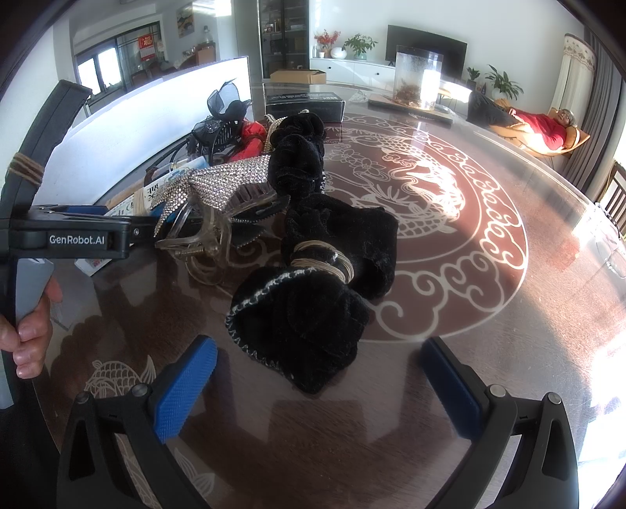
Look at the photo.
**Question:** What's the distance between pixel x=452, y=408 and pixel x=338, y=112 in cm? Number only.
**Answer:** 33.0

**Question:** how far pixel x=406, y=286 from pixel x=259, y=464
[cm] Number only.
**Answer:** 12.4

**Question:** What's farther from the viewpoint: pixel x=338, y=112 or pixel x=234, y=410?
**Answer:** pixel x=338, y=112

**Question:** I'd like the distance from the camera to pixel x=452, y=408. [cm] Number only.
**Answer:** 7.0

**Question:** Which of pixel x=259, y=464 and pixel x=178, y=352 is the camera farther from?
**Answer:** pixel x=178, y=352

